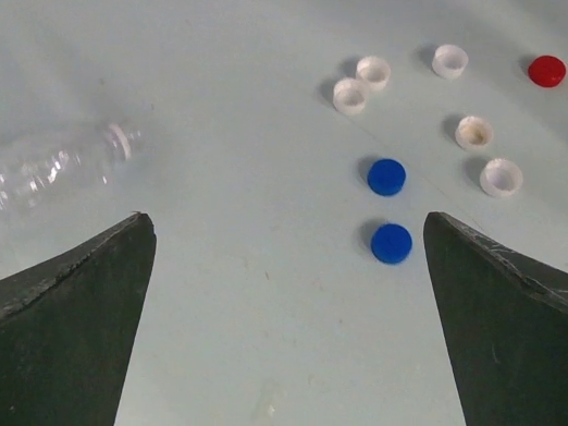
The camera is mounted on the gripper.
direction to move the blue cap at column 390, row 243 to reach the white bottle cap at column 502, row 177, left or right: right
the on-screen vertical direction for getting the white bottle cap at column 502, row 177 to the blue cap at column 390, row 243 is down
